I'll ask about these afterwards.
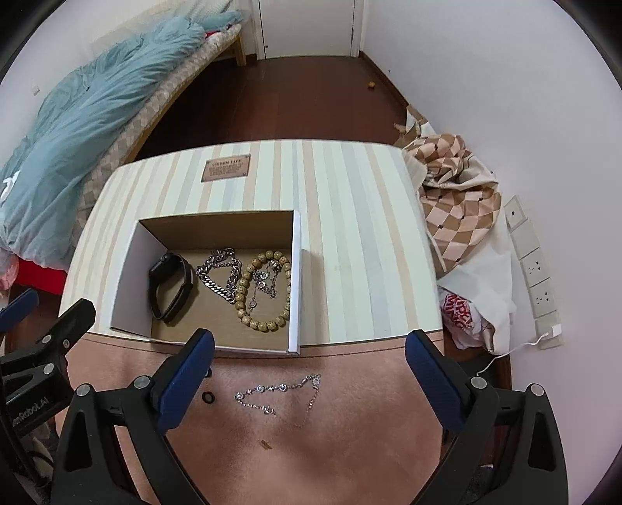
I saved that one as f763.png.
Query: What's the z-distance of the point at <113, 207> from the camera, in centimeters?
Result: Roughly 31.0 cm.
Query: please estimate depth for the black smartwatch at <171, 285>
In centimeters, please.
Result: That's 25.0 cm.
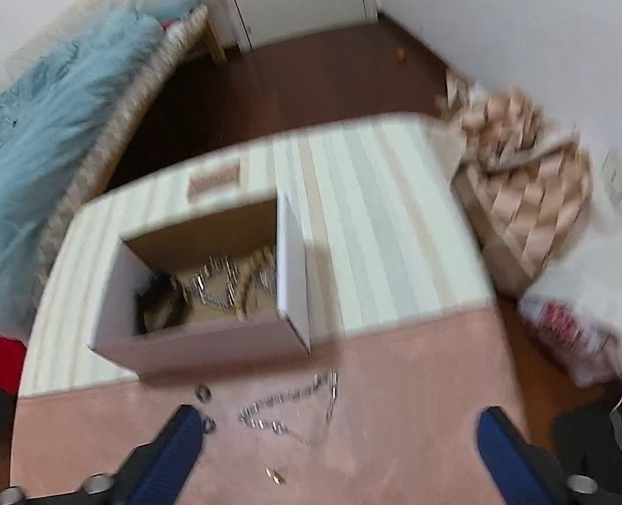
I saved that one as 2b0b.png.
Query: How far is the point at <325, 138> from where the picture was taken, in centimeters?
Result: Roughly 45.6 cm from the viewpoint.
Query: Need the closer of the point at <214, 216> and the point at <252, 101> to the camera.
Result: That would be the point at <214, 216>.
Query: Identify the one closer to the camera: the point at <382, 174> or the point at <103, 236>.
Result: Going with the point at <382, 174>.
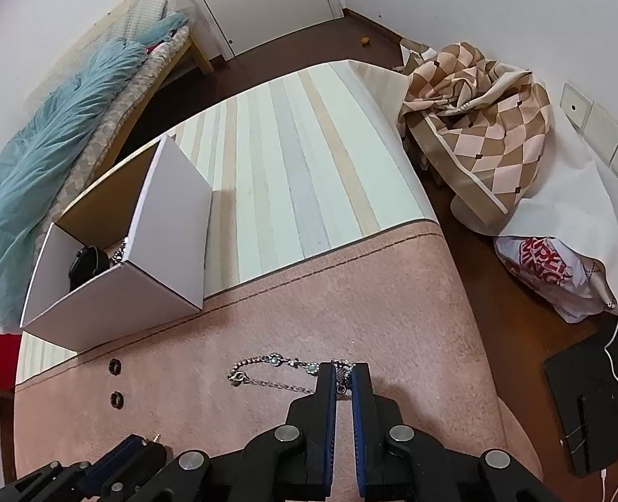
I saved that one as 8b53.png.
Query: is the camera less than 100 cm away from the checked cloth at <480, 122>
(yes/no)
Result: Yes
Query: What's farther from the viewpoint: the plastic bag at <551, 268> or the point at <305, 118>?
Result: The plastic bag at <551, 268>, it's more distant.
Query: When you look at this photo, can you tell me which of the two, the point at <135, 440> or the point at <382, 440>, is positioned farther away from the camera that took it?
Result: That would be the point at <135, 440>.
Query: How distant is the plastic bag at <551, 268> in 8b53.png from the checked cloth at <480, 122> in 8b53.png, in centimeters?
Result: About 35.3 cm, straight-line.
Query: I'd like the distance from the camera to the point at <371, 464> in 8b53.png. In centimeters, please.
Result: Roughly 6.0 cm from the viewpoint.
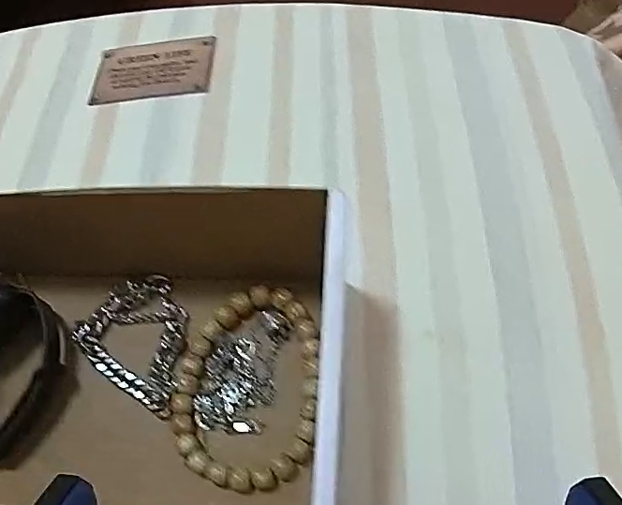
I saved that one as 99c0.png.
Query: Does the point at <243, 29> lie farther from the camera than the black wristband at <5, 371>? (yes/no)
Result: Yes
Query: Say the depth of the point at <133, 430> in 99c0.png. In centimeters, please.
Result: The depth is 22.9 cm.
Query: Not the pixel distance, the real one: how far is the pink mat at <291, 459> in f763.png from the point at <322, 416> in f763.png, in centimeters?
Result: Somewhere around 5.8 cm.
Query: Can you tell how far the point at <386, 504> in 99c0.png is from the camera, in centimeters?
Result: Approximately 21.0 cm.
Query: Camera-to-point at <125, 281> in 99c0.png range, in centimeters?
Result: The camera is 25.9 cm from the point at <125, 281> in 99c0.png.
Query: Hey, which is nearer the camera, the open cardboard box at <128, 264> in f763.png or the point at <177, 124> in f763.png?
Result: Pretty sure it's the open cardboard box at <128, 264> in f763.png.
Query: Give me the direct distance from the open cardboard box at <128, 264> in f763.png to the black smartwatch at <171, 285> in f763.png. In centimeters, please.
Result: The distance is about 6.5 cm.
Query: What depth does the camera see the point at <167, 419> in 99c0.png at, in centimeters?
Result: About 23.0 cm from the camera.
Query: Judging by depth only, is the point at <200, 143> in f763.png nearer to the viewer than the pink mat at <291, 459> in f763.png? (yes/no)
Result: No
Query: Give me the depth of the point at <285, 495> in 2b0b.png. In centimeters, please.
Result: It's 21.5 cm away.
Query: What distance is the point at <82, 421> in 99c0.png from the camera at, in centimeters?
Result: About 23.1 cm.
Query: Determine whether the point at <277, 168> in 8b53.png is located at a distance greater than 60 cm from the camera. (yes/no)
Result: No
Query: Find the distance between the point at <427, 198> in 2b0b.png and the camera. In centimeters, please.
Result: Somewhere near 35.4 cm.
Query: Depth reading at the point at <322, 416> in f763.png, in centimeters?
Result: About 19.8 cm.
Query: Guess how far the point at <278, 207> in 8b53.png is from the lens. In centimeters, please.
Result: 22.5 cm or so.
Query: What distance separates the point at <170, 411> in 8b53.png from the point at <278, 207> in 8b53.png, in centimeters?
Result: Estimated: 16.0 cm.
